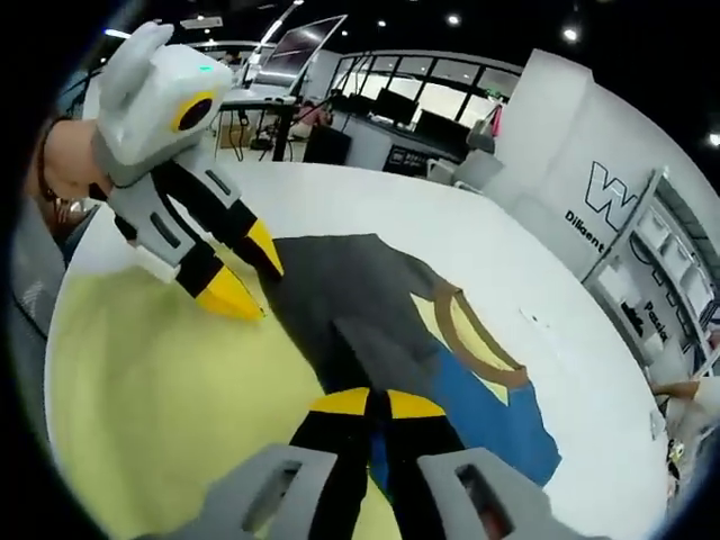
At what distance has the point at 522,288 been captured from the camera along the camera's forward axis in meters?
0.36

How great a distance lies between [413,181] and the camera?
0.59 metres

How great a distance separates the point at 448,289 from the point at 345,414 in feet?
0.68

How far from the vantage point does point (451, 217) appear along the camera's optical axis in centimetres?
47.4

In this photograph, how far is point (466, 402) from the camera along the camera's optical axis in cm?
15.9

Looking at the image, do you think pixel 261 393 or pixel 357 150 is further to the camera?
pixel 357 150

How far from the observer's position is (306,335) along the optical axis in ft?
0.53

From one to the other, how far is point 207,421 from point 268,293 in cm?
11.1

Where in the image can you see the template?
(169, 394)

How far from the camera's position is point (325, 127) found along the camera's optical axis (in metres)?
2.13

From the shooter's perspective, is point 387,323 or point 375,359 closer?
point 375,359

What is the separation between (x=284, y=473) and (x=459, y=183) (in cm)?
185.6

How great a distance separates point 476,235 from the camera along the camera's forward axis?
0.45 metres

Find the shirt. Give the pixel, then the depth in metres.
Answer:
[360, 304], 0.199 metres

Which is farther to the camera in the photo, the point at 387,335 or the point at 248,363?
the point at 387,335

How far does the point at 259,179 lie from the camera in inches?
12.79

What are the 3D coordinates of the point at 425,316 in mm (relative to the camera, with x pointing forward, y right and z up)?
(219, 50, -34)

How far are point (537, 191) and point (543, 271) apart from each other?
203.3 centimetres

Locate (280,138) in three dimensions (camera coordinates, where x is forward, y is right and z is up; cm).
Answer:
(57.1, -27.3, 42.0)
